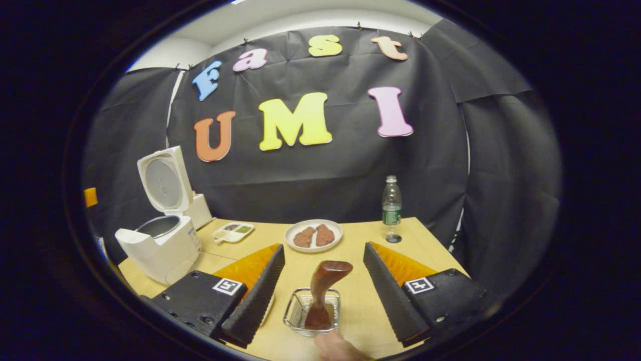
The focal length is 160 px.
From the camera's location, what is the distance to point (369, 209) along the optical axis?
74.3cm

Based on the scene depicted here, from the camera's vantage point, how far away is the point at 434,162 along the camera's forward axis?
0.654 metres

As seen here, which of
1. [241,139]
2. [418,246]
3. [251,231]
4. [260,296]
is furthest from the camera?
[241,139]

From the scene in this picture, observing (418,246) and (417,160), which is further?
(417,160)

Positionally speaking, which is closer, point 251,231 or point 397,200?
point 397,200

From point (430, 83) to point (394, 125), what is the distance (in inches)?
16.79

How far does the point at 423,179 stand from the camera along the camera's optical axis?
26.88 inches

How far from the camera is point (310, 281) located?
330 millimetres

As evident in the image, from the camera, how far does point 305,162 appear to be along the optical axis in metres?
0.737

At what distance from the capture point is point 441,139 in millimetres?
621

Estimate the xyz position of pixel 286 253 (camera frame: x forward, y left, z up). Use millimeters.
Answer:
(463, 114, -255)

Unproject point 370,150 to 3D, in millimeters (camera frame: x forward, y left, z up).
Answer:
(690, -219, 166)

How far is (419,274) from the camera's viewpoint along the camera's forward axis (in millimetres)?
78

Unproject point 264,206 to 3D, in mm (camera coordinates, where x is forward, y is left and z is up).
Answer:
(778, 291, -136)

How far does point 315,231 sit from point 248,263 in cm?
50.6

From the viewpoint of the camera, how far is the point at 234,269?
0.285 feet

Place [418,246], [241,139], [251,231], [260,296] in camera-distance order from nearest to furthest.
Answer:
1. [260,296]
2. [418,246]
3. [251,231]
4. [241,139]

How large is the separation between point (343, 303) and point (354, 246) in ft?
0.797

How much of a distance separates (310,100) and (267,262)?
805 millimetres

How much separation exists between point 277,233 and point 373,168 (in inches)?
20.62

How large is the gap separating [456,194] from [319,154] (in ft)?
2.571

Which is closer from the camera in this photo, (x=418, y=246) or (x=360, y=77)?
(x=418, y=246)

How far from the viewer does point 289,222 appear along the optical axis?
783 millimetres
